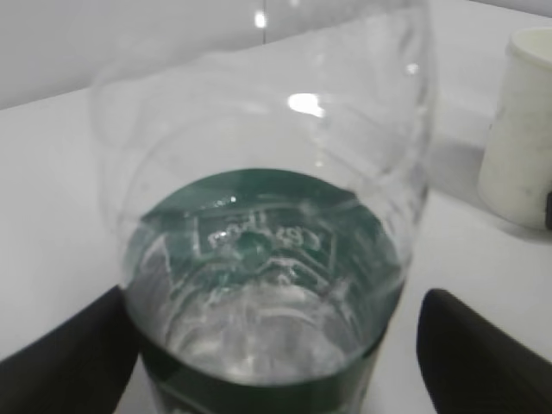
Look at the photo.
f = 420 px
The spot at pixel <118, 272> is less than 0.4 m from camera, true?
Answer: yes
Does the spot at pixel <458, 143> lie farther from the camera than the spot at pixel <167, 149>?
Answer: yes
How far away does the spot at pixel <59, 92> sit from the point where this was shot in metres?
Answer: 0.35
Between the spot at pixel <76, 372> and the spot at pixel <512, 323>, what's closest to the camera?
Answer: spot at pixel <76, 372>
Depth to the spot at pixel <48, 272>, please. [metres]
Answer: 0.18
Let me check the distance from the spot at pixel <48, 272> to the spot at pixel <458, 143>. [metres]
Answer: 0.28
